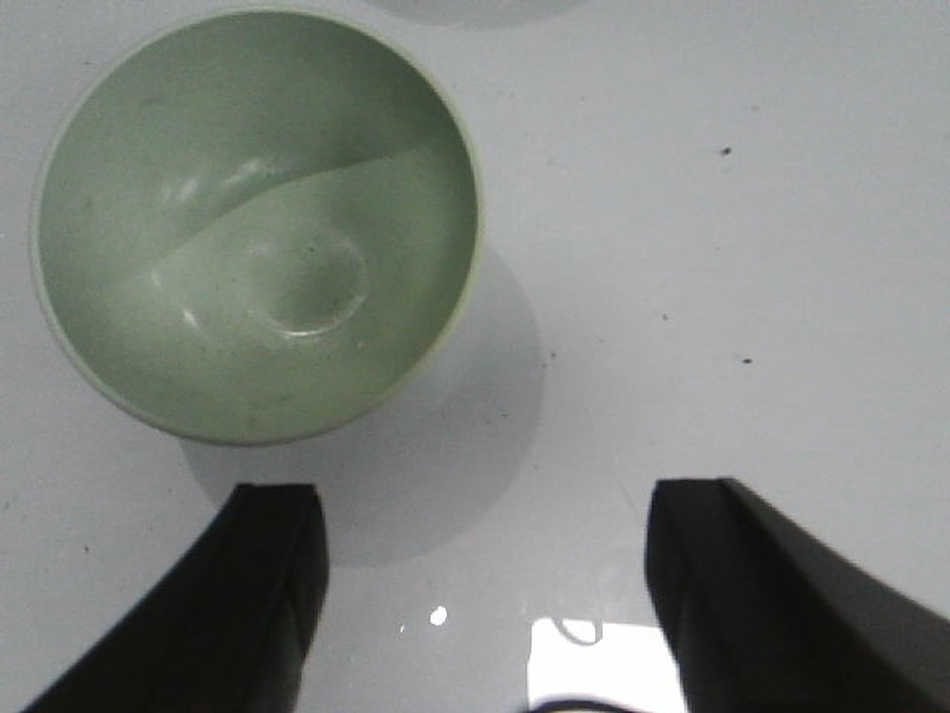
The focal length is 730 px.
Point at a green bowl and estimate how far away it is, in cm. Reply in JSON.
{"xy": [256, 226], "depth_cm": 28.5}
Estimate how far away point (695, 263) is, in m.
0.284
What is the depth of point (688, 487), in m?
0.107
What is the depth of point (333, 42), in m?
0.246
